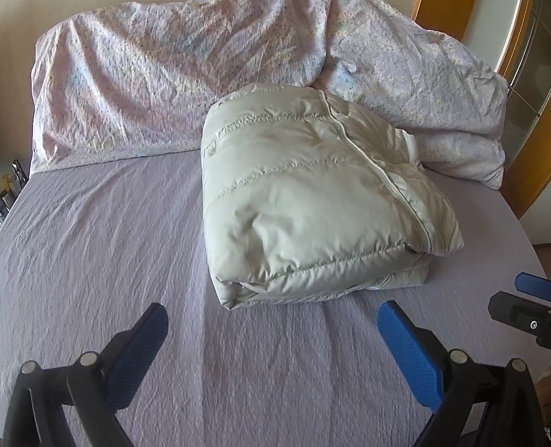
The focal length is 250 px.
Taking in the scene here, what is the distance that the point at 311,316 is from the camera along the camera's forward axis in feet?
0.78

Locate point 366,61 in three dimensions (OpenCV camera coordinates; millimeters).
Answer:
(170, -309, 383)

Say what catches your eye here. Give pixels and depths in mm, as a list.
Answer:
- lavender bed sheet (91, 263): 245 mm
- crumpled floral duvet (177, 78): 326 mm

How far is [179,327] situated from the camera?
0.22m

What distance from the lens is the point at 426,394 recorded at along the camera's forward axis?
6.0cm

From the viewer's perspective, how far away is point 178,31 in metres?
0.29

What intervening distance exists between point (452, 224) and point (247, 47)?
38.8 centimetres

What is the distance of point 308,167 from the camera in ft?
0.64

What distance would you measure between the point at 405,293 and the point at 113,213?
380 millimetres

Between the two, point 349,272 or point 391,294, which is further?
point 391,294

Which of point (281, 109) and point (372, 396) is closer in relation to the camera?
point (372, 396)

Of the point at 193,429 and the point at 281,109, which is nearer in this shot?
the point at 193,429

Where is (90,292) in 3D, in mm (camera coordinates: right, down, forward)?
(-209, 75, 222)

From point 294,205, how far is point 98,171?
1.196ft

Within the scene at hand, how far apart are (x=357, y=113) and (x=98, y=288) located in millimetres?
380

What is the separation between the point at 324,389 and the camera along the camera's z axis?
0.19 m

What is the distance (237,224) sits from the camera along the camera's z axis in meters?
0.18

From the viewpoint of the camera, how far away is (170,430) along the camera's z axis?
149mm
